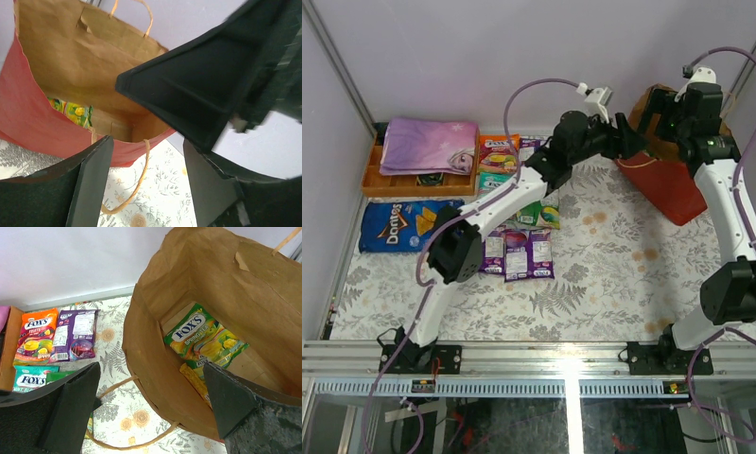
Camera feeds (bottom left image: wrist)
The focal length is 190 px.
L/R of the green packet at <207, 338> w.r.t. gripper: Right
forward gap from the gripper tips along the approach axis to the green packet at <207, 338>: 8.2 in
